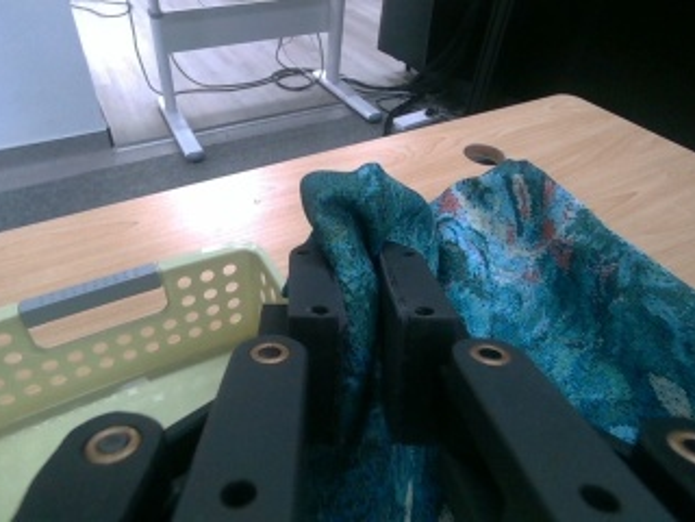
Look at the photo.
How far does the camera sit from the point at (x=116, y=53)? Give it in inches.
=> around 91.1 in
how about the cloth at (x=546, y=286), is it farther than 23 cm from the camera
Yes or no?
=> no
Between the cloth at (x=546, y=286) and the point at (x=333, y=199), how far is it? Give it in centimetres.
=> around 8.9 cm
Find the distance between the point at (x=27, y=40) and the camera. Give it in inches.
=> around 52.6 in
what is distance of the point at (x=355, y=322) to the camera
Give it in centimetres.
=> around 9.2 cm
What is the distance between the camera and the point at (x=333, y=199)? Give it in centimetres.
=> around 11.2 cm
